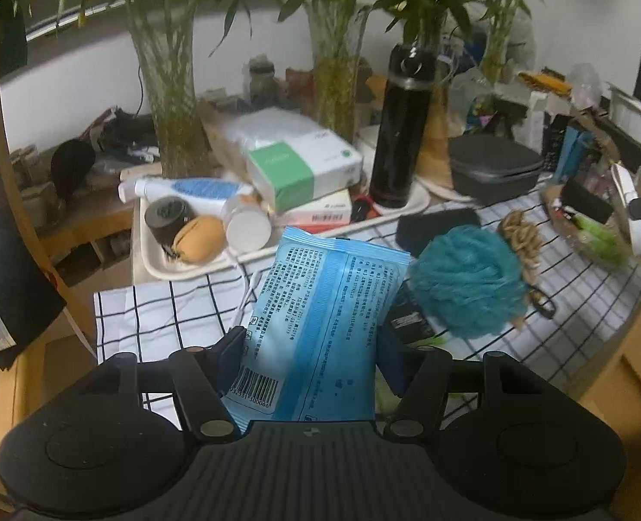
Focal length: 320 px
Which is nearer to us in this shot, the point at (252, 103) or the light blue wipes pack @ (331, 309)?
the light blue wipes pack @ (331, 309)
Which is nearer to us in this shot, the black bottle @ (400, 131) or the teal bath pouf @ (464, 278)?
the teal bath pouf
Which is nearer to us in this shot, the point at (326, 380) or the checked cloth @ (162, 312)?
the point at (326, 380)
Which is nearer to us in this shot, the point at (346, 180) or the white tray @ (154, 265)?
the white tray @ (154, 265)
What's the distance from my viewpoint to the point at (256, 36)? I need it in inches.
30.5 in
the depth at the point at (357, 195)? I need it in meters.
0.462 m
